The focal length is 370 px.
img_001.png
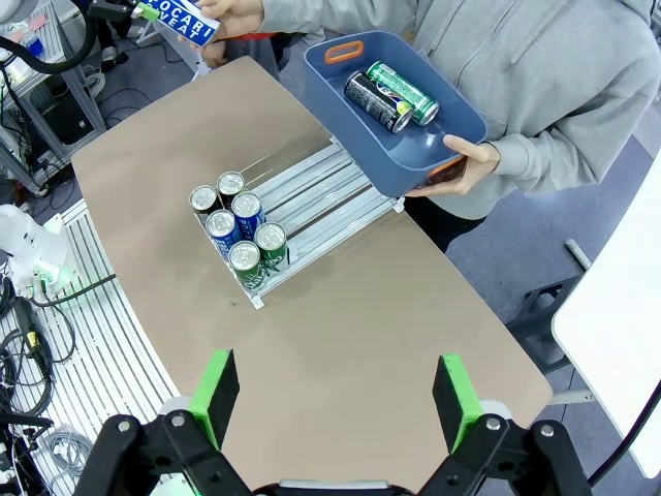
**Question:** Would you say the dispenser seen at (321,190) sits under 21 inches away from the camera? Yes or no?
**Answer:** no

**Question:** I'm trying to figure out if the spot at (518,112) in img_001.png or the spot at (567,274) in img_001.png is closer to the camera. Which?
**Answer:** the spot at (518,112) in img_001.png

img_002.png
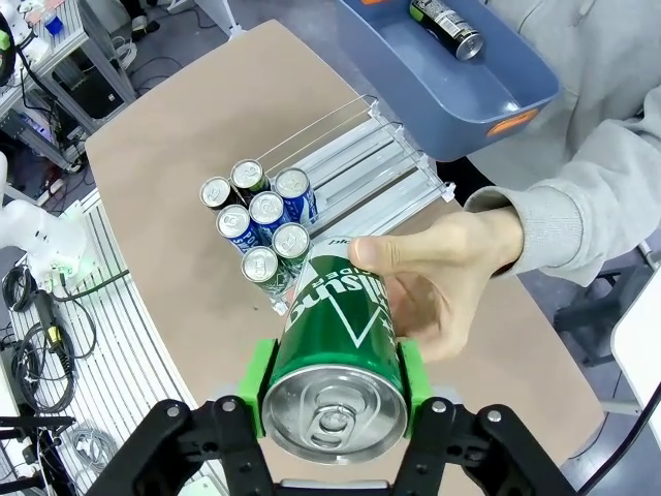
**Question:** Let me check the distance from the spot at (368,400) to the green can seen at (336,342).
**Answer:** 0.8 inches

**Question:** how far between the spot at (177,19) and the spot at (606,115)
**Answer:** 104.2 inches

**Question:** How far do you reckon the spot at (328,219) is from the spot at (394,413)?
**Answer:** 22.2 inches

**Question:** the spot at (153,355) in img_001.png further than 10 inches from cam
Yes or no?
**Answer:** yes

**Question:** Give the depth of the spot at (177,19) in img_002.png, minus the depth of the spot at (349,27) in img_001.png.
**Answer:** 56.8 inches

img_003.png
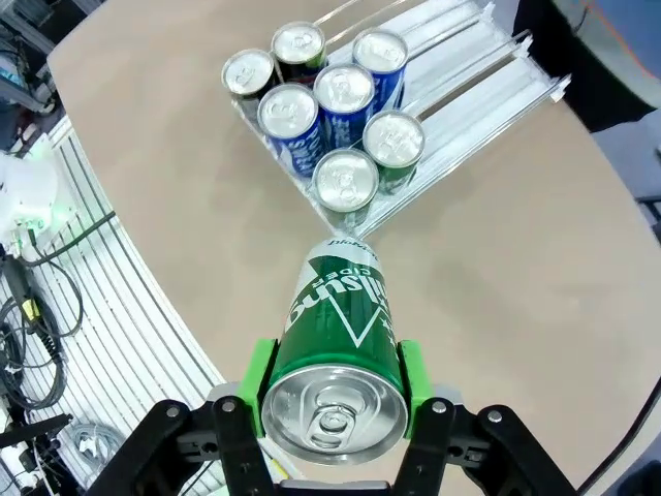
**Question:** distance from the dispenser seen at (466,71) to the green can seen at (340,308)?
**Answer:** 17.0 inches

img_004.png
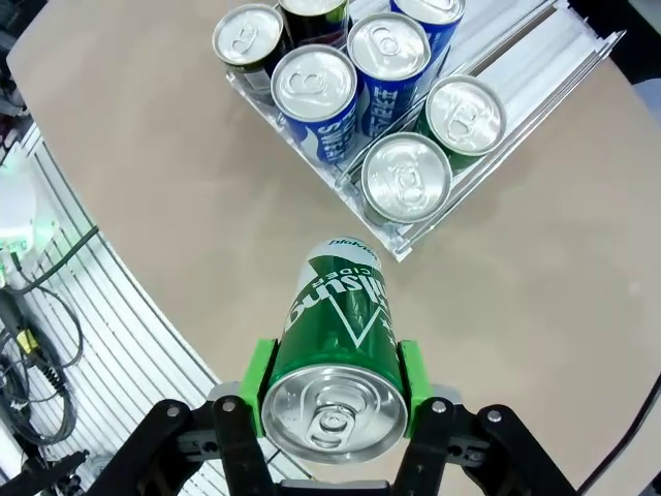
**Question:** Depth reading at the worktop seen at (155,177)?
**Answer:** 14.3 inches

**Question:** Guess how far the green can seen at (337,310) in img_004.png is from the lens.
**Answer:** 5.2 inches

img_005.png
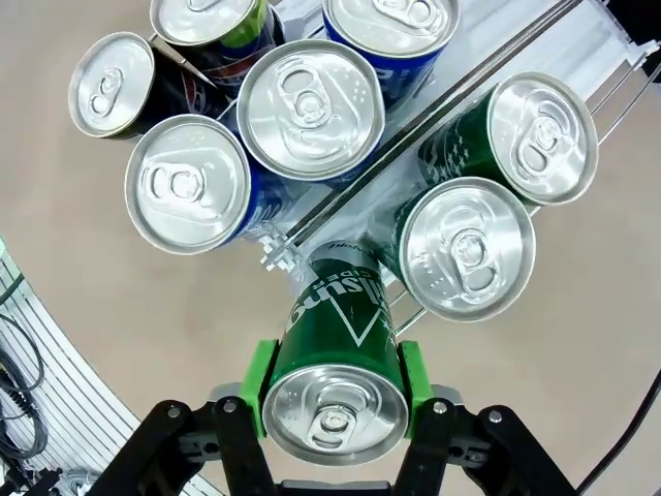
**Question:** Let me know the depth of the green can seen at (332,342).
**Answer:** 4.5 inches

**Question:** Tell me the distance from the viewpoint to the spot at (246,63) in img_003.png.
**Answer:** 12.7 inches

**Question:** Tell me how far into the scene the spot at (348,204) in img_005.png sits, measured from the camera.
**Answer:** 10.3 inches

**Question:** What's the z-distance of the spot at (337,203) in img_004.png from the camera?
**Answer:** 13.7 inches

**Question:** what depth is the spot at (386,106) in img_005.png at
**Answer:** 7.1 inches

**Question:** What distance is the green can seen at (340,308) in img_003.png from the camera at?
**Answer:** 5.3 inches

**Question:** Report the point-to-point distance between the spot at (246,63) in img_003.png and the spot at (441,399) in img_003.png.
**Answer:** 13.3 inches

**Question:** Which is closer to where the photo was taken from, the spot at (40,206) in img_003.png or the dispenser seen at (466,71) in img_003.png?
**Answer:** the dispenser seen at (466,71) in img_003.png

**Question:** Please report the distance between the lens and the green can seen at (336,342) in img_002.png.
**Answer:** 4.5 inches

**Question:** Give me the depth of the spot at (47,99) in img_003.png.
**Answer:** 51.0 inches

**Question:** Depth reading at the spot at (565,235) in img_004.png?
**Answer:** 13.1 inches

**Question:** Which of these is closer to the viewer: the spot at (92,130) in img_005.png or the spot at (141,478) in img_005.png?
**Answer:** the spot at (141,478) in img_005.png

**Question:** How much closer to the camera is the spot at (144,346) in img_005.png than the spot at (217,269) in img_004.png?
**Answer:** 2.6 inches

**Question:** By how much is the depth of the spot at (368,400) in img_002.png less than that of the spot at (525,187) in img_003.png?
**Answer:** 12.2 inches

